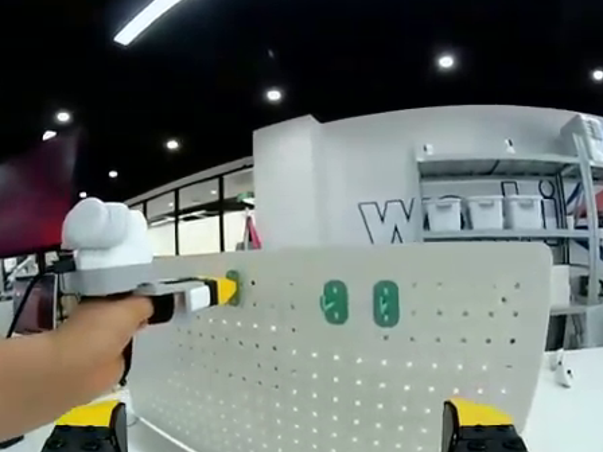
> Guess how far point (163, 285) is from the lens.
Point (163, 285) sits about 8.6 inches away.
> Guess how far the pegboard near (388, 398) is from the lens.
The pegboard near (388, 398) sits about 9.5 inches away.
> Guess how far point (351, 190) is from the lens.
Point (351, 190) sits about 110.4 inches away.
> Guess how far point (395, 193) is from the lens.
Point (395, 193) sits about 102.8 inches away.
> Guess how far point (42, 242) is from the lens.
Point (42, 242) sits about 21.6 inches away.
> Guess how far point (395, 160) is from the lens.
Point (395, 160) sits about 103.7 inches away.
